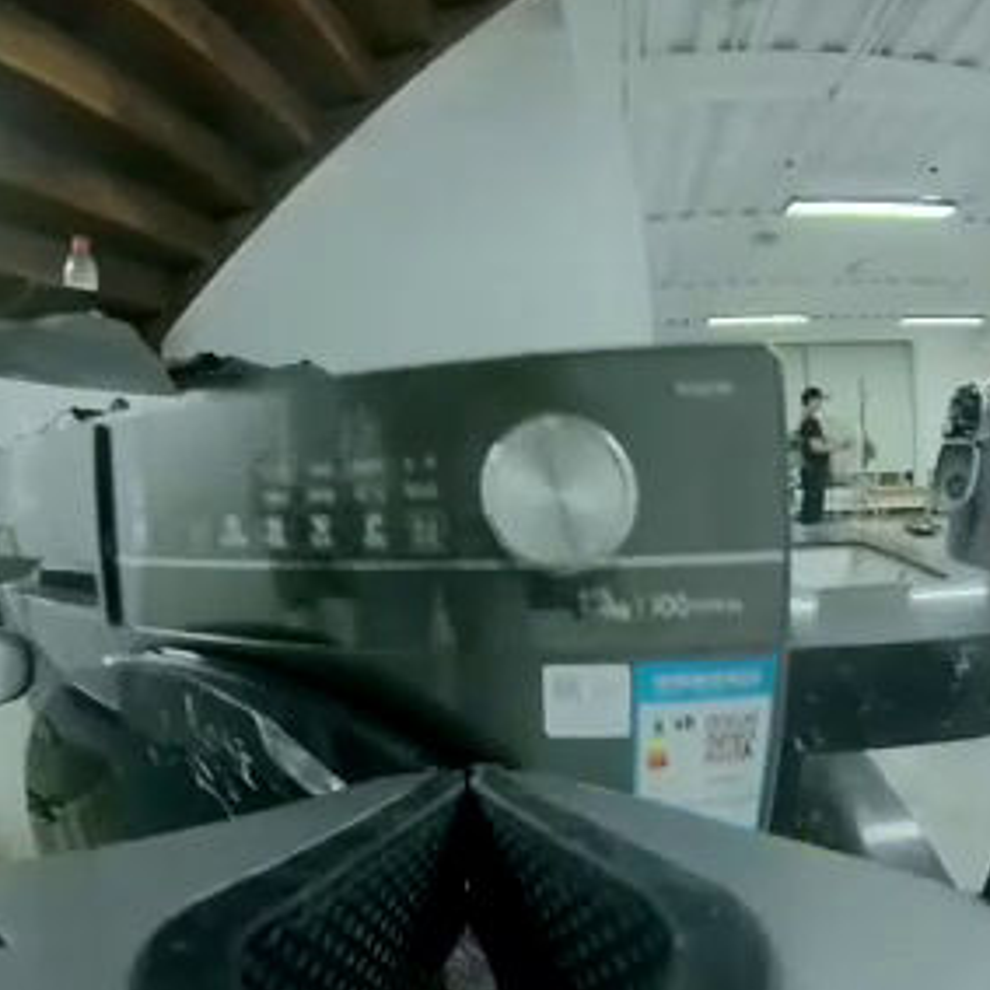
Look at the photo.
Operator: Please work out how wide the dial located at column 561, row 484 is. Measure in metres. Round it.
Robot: Something like 0.07 metres.
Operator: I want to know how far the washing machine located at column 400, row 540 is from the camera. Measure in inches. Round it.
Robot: Depth: 10 inches.
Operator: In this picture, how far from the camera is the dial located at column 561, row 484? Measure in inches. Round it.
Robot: Maybe 9 inches.
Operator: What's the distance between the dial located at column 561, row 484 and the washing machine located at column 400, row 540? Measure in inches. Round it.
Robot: It comes to 3 inches.
